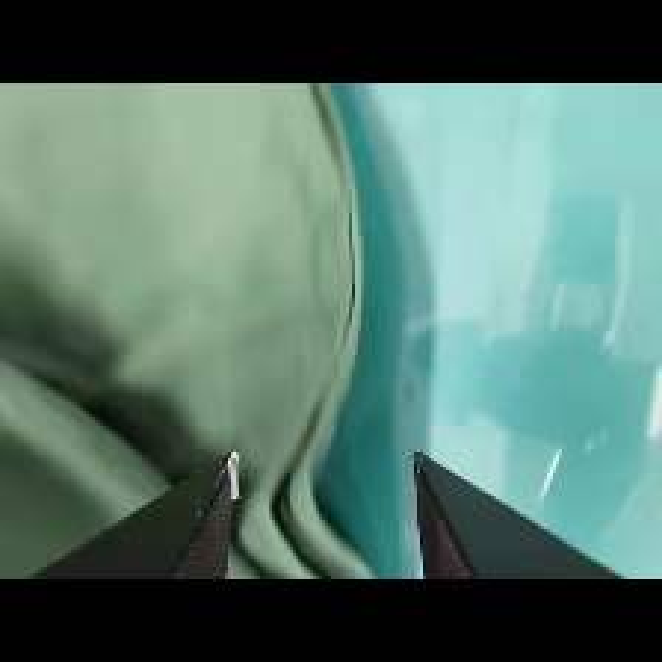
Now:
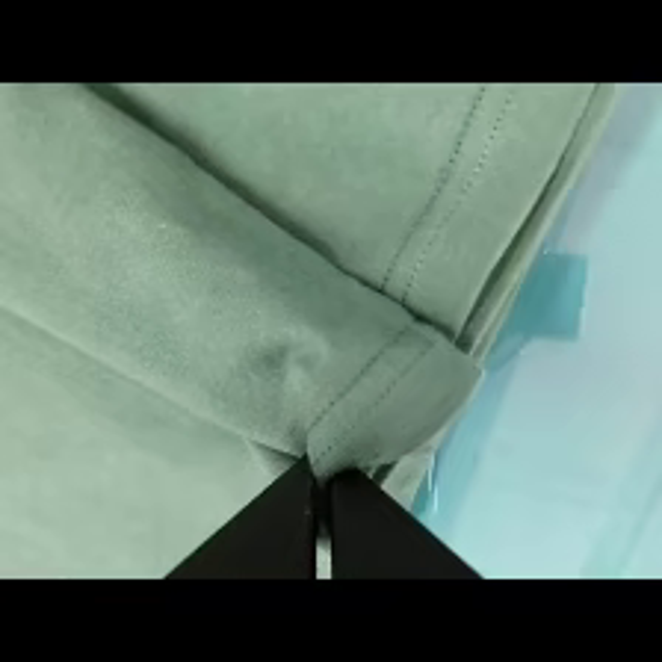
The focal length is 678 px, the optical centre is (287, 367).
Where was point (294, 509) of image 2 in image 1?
on the gripper
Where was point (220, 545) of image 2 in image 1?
on the gripper
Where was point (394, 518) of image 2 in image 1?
on the gripper
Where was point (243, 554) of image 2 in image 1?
on the gripper
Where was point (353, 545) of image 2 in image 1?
on the gripper
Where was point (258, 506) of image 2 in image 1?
on the gripper
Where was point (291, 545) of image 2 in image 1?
on the gripper
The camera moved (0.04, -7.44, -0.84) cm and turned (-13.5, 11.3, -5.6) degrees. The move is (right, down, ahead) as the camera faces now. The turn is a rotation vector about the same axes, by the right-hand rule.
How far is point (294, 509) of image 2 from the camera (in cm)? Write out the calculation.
Same point in image 1: it moves with the camera, so can't triangulate
Estimated depth ≈ 13.1 cm
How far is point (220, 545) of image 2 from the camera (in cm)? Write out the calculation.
Same point in image 1: it moves with the camera, so can't triangulate
Estimated depth ≈ 11.8 cm
